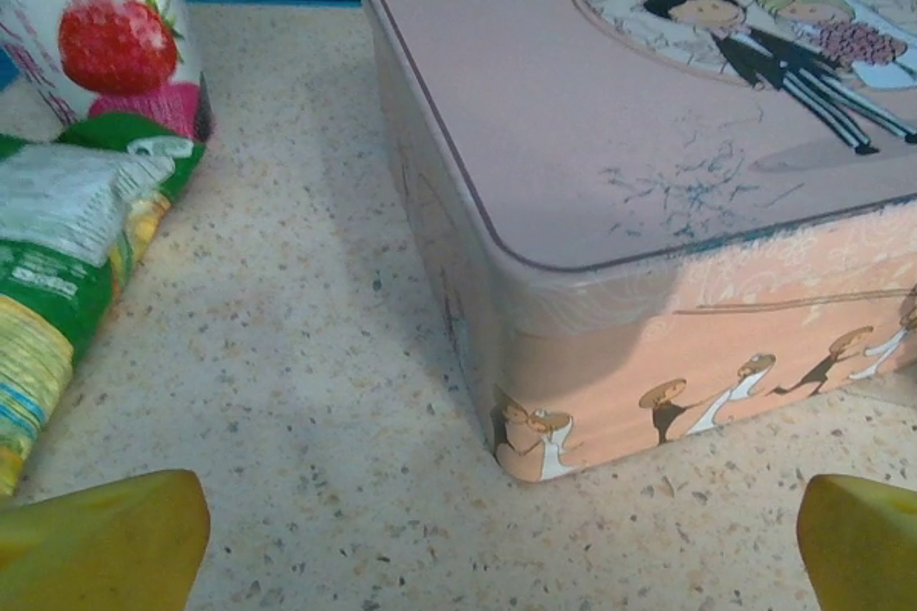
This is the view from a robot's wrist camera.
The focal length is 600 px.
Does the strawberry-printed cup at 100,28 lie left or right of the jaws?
left
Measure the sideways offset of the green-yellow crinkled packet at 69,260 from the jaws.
left by 14.0 centimeters
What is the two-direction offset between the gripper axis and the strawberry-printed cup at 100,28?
left by 15.1 centimeters, up by 5.9 centimeters
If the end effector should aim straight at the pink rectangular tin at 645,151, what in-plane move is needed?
right by 3.3 centimeters, up by 3.9 centimeters
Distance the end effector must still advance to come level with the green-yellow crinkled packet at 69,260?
roughly 10.5 centimeters
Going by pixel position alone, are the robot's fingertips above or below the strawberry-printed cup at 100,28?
below
